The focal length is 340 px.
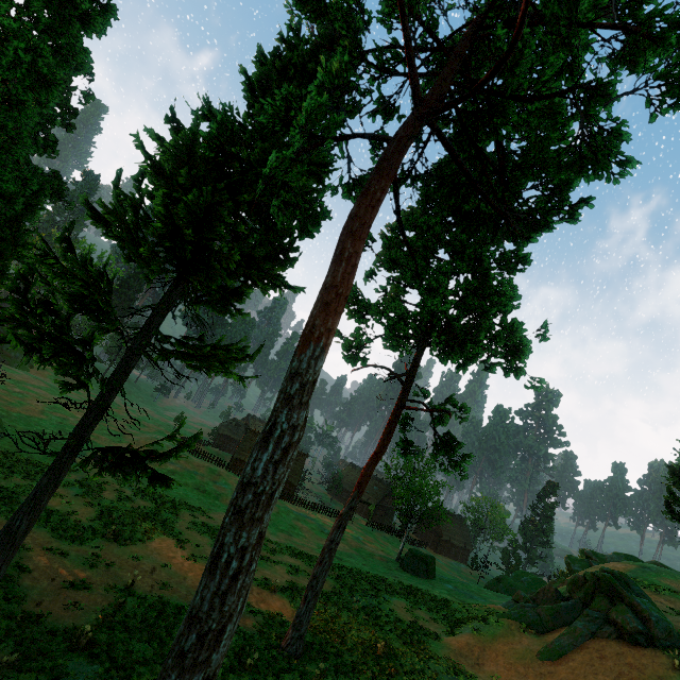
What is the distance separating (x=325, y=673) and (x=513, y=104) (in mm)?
25423

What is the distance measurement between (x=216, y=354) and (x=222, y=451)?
5881 cm

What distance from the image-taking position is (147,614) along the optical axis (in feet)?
50.7

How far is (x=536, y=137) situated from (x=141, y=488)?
38.5m

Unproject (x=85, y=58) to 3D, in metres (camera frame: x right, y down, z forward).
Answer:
(-10.51, -11.61, 14.05)

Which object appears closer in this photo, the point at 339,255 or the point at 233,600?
the point at 233,600

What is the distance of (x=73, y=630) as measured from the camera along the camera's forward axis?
43.1 feet

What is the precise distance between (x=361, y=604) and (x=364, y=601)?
0.44 metres

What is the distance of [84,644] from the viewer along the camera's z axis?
12.2 m

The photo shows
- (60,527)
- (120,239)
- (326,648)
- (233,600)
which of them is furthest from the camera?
(60,527)

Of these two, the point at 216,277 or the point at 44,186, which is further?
the point at 44,186

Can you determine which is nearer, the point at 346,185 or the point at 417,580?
the point at 346,185

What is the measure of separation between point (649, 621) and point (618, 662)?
293 cm

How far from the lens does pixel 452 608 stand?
28.0m

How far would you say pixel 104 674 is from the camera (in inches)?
423

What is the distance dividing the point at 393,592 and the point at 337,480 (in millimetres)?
44989

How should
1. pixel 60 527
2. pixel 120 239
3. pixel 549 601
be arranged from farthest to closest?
pixel 549 601
pixel 60 527
pixel 120 239

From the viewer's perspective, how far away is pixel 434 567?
1499 inches

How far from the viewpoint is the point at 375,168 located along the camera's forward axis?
424 inches

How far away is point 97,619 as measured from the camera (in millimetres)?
14086

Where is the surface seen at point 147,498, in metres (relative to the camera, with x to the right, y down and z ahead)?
(-17.00, 14.00, 29.97)

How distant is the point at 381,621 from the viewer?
21.8 meters

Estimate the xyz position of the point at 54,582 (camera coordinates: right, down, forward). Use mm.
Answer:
(-12992, 11057, 15484)
